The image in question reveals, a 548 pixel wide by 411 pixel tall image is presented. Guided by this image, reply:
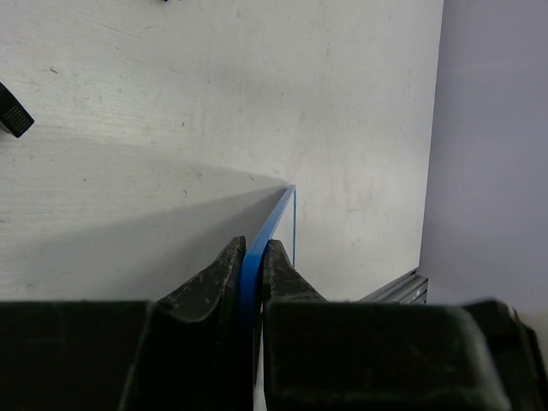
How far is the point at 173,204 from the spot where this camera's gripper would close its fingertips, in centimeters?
14.6

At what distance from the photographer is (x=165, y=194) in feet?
0.882

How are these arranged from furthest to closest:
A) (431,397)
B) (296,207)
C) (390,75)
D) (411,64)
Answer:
(411,64) > (390,75) > (296,207) > (431,397)

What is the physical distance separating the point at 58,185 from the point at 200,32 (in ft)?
0.540

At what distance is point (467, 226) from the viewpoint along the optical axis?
774 mm

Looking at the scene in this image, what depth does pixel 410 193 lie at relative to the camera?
69.8 centimetres

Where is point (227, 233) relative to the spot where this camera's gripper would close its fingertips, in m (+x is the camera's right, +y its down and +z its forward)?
(-0.033, 0.007, 0.174)

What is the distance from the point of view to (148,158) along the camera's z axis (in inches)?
10.01

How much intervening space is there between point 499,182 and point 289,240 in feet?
1.942

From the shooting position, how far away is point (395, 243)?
66.6 cm

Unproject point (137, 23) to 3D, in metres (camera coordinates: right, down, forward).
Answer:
(-0.092, -0.131, 0.236)

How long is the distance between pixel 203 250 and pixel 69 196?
0.398 feet

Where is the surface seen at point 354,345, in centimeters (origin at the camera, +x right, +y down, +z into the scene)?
(0.8, 1.3, 3.2)

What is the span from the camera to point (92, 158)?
0.224m

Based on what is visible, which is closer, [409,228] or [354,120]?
[354,120]

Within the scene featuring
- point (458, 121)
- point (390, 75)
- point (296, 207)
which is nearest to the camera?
point (296, 207)

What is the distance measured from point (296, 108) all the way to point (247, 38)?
9.6 cm

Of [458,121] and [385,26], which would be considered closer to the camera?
[385,26]

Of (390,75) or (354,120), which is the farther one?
(390,75)

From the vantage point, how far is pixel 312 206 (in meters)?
0.429

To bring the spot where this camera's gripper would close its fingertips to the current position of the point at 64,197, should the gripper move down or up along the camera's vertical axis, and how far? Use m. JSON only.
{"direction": "up", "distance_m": 0.024}

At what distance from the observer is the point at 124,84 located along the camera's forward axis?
234 mm

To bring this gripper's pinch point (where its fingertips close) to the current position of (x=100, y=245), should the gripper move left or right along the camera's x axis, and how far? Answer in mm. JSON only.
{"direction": "left", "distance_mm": 112}

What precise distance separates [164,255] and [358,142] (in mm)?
343

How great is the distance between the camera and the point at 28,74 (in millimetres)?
192

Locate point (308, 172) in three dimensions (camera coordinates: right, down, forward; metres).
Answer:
(0.050, -0.044, 0.414)

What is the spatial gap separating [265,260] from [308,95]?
0.323 meters
